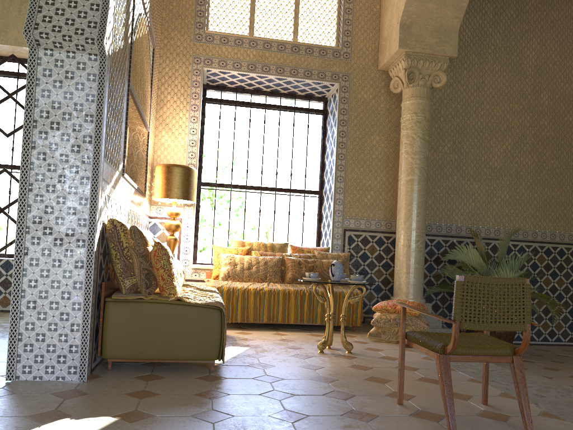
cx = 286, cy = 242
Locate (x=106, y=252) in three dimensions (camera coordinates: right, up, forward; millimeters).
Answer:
(-1982, -105, 5459)

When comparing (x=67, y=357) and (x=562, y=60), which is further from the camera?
(x=562, y=60)

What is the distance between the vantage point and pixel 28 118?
15.1 feet

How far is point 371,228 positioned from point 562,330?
4.99 metres

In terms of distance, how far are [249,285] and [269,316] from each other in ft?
2.16

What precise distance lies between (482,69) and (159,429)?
410 inches

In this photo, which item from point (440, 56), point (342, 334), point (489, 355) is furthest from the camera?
point (440, 56)

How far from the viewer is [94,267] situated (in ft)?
15.4

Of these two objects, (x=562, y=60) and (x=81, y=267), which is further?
(x=562, y=60)

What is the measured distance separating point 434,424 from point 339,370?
1852 mm

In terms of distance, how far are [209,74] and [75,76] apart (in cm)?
588

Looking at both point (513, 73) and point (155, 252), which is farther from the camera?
point (513, 73)

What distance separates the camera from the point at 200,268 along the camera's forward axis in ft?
32.1

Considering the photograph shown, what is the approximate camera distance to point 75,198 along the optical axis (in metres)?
4.68

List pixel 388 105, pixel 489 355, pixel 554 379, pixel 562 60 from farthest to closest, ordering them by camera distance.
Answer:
1. pixel 562 60
2. pixel 388 105
3. pixel 554 379
4. pixel 489 355

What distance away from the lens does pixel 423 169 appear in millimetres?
9647

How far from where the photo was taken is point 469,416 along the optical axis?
4.22m

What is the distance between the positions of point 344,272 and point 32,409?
672 cm

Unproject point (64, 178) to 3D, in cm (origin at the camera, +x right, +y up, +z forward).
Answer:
(-209, 60, 466)

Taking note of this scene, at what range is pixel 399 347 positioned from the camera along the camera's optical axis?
14.8 ft

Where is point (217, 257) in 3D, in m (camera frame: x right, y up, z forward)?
(-1.31, -0.29, 9.37)

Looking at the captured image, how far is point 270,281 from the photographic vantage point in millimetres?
9233

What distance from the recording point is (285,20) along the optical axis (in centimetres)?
1051
